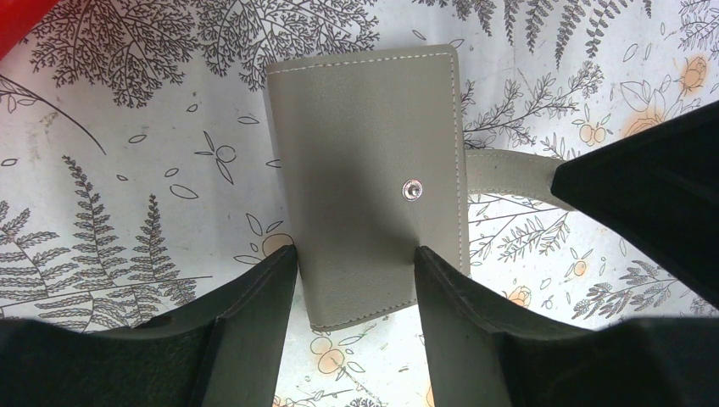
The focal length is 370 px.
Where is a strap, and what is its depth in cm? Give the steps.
Pixel: (510, 173)
Edge pixels: (517, 195), (524, 152)
Span in the image = √((524 - 517)² + (195 - 152)²) = 44 px
Actual span ≈ 1.9 cm
Distance = focal length × actual span / span in the image = 370 × 1.9 / 44 = 16.0 cm
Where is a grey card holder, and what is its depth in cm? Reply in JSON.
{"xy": [365, 105], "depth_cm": 13.1}
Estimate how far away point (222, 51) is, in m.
0.130
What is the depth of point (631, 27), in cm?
19.0
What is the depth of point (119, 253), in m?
0.130
